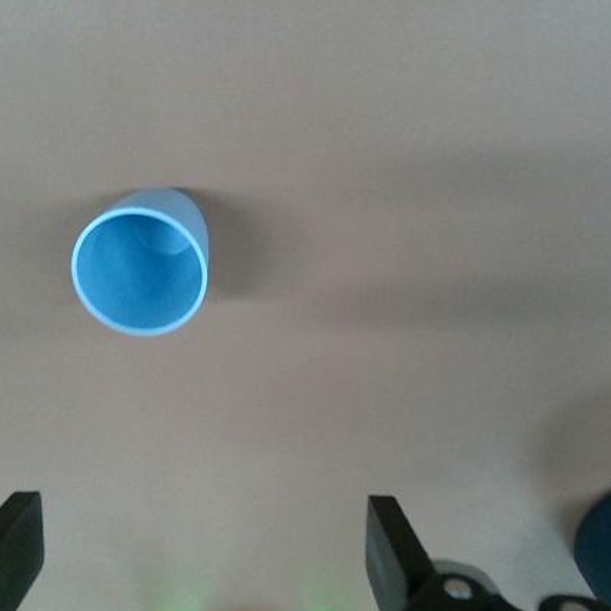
How much more forward travel do the fingers need to be level with the brighter blue cup? Answer: 256 millimetres
What's the sideways correction so the jaws line up with the brighter blue cup? Answer: 66 millimetres left
Give the up/down error between the gripper's forward axis and the brighter blue cup, measured in the wrist camera view. Answer: 67 millimetres up
